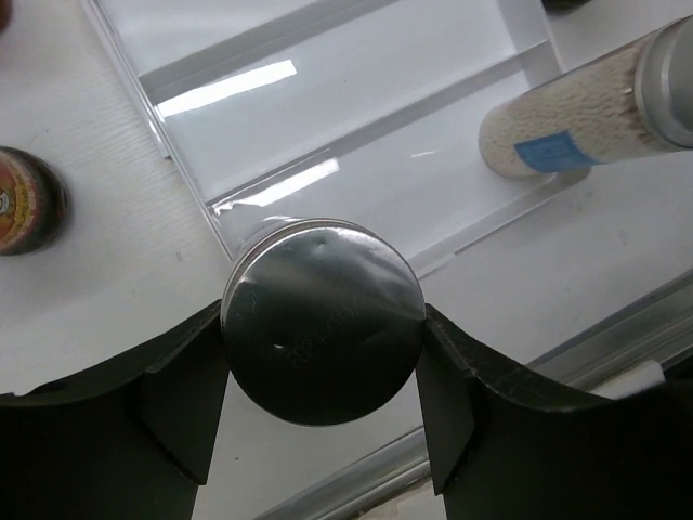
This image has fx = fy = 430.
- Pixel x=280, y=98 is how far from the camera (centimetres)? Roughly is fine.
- ~29 cm
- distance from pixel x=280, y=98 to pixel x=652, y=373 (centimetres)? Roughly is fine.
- ~39 cm
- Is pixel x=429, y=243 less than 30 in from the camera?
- Yes
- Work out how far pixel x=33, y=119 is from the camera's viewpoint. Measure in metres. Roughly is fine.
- ~0.27 m
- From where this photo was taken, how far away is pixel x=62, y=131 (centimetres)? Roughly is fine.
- ~27 cm
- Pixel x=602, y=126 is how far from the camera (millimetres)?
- ~215 mm
